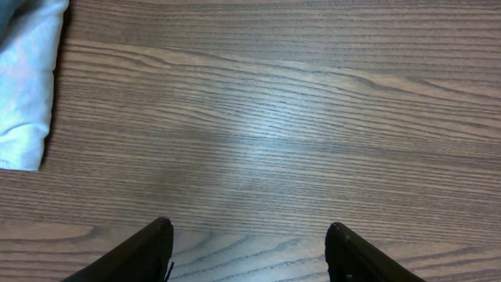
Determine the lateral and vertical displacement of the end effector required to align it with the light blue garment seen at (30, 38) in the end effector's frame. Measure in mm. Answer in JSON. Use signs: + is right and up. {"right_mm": -160, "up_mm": 59}
